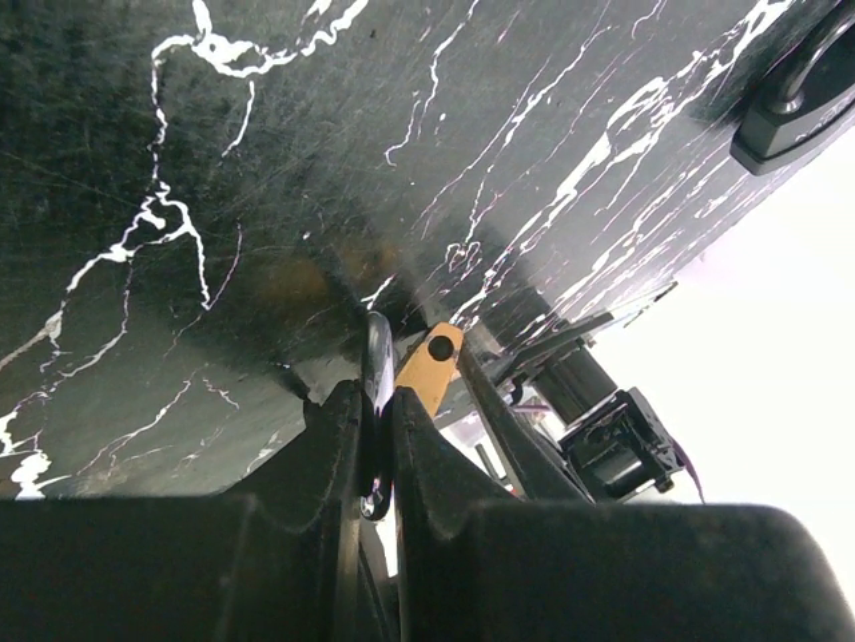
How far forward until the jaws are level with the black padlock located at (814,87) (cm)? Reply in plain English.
The fingertips would draw level with the black padlock located at (814,87) after a forward move of 13.1 cm.
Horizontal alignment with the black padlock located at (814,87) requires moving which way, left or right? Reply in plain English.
To reach the black padlock located at (814,87), the hand has to go right.
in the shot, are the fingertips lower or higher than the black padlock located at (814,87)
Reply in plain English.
In the shot, the fingertips appear lower than the black padlock located at (814,87).
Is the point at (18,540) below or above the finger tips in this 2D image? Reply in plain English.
The point at (18,540) appears below the finger tips in the 2D image.
